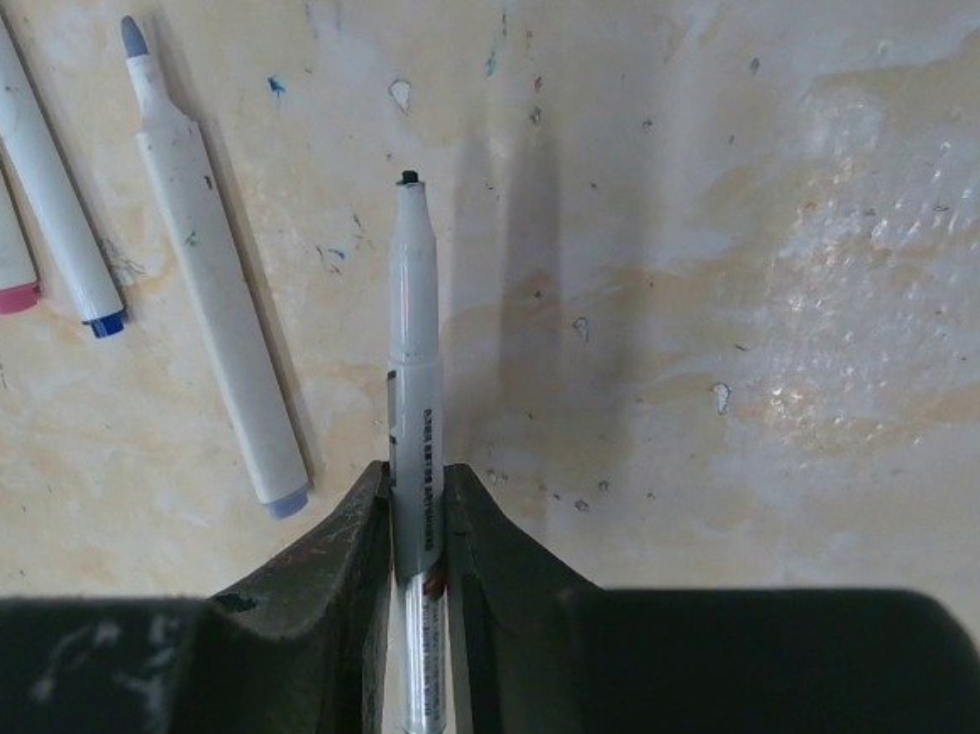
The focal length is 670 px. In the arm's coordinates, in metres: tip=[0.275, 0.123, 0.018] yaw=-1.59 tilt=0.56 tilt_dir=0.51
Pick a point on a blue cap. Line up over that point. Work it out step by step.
Blue cap: pixel (105, 327)
Spot straight below the gripper: (432, 458)
Error right in the image ≈ -0.080 m
Error up in the image ≈ 0.027 m
Image right, in the arm's axes = (cos(yaw), sin(yaw)) = (cos(-1.59), sin(-1.59)) = (-0.019, -1.000)
Image up, in the arm's axes = (-sin(yaw), cos(yaw)) = (1.000, -0.019)
Move = error right · image right + error up · image up = -0.080 · (-0.019, -1.000) + 0.027 · (1.000, -0.019) = (0.029, 0.079) m
Target = tip + move = (0.275, 0.123) + (0.029, 0.079) = (0.304, 0.202) m
Length of the move = √(0.029² + 0.079²) = 0.084 m
Lined up before moving (within 0.02 m)? 0.084 ≥ 0.02, so no
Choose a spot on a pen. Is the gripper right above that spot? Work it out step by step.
Pen: pixel (413, 379)
Spot straight below the gripper: (432, 458)
Error right in the image ≈ 0.004 m
Error up in the image ≈ 0.031 m
Image right, in the arm's axes = (cos(yaw), sin(yaw)) = (cos(-1.59), sin(-1.59)) = (-0.019, -1.000)
Image up, in the arm's axes = (-sin(yaw), cos(yaw)) = (1.000, -0.019)
Move = error right · image right + error up · image up = 0.004 · (-0.019, -1.000) + 0.031 · (1.000, -0.019) = (0.031, -0.005) m
Target = tip + move = (0.275, 0.123) + (0.031, -0.005) = (0.306, 0.118) m
Length of the move = √(0.031² + (-0.005)²) = 0.031 m
Lined up (within 0.02 m)? 0.031 ≥ 0.02, so no
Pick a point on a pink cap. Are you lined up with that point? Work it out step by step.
Pink cap: pixel (7, 301)
Spot straight below the gripper: (432, 458)
Error right in the image ≈ -0.107 m
Error up in the image ≈ 0.031 m
Image right, in the arm's axes = (cos(yaw), sin(yaw)) = (cos(-1.59), sin(-1.59)) = (-0.019, -1.000)
Image up, in the arm's axes = (-sin(yaw), cos(yaw)) = (1.000, -0.019)
Move = error right · image right + error up · image up = -0.107 · (-0.019, -1.000) + 0.031 · (1.000, -0.019) = (0.033, 0.106) m
Target = tip + move = (0.275, 0.123) + (0.033, 0.106) = (0.308, 0.229) m
Length of the move = √(0.033² + 0.106²) = 0.111 m
Lined up (within 0.02 m)? 0.111 ≥ 0.02, so no
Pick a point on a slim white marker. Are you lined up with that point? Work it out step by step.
Slim white marker: pixel (170, 141)
Spot straight below the gripper: (432, 458)
Error right in the image ≈ -0.053 m
Error up in the image ≈ 0.070 m
Image right, in the arm's axes = (cos(yaw), sin(yaw)) = (cos(-1.59), sin(-1.59)) = (-0.019, -1.000)
Image up, in the arm's axes = (-sin(yaw), cos(yaw)) = (1.000, -0.019)
Move = error right · image right + error up · image up = -0.053 · (-0.019, -1.000) + 0.070 · (1.000, -0.019) = (0.071, 0.052) m
Target = tip + move = (0.275, 0.123) + (0.071, 0.052) = (0.346, 0.175) m
Length of the move = √(0.071² + 0.052²) = 0.088 m
Lined up (within 0.02 m)? 0.088 ≥ 0.02, so no
